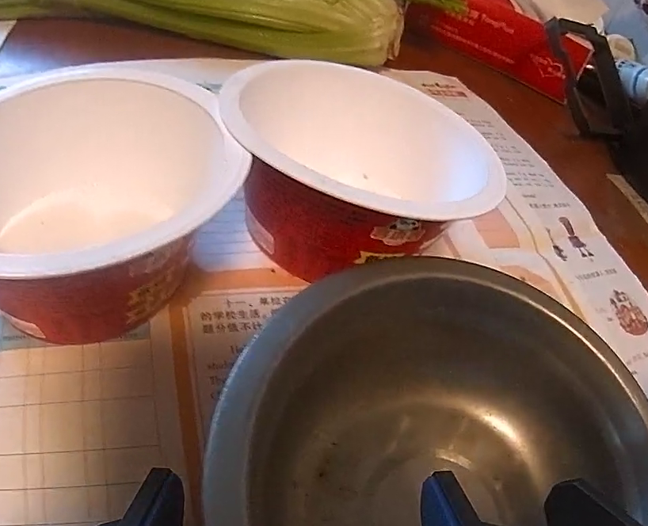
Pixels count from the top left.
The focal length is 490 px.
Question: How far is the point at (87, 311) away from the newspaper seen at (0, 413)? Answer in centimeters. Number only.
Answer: 4.4

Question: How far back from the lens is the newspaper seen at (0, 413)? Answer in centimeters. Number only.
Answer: 11.9

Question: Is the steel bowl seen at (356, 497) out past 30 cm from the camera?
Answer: Nope.

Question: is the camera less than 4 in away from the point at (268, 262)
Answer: Nope.

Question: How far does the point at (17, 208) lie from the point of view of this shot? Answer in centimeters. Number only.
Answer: 16.6

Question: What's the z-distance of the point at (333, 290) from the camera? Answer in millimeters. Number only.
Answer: 129

